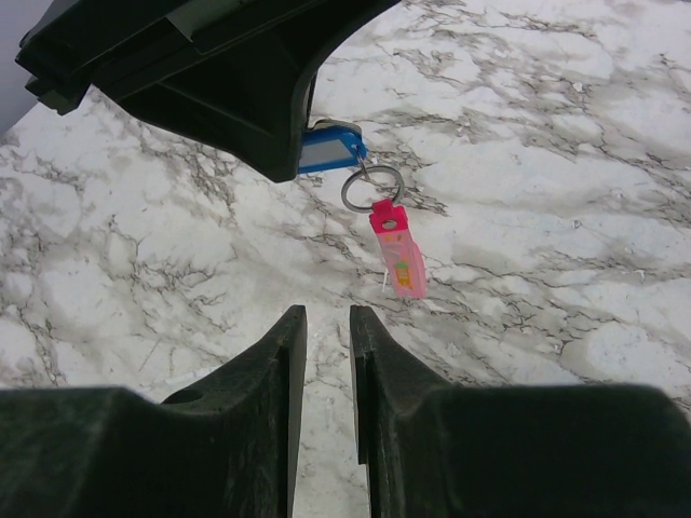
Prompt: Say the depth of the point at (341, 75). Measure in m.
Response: It's roughly 0.466 m from the lens.

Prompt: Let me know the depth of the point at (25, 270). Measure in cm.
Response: About 43.4 cm.

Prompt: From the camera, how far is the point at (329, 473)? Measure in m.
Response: The point at (329, 473) sits about 0.298 m away.

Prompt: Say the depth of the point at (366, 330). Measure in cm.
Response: Estimated at 11.6 cm.

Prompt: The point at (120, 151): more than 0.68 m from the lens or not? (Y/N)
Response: N.

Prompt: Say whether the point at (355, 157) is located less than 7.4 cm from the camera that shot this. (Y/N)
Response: N.

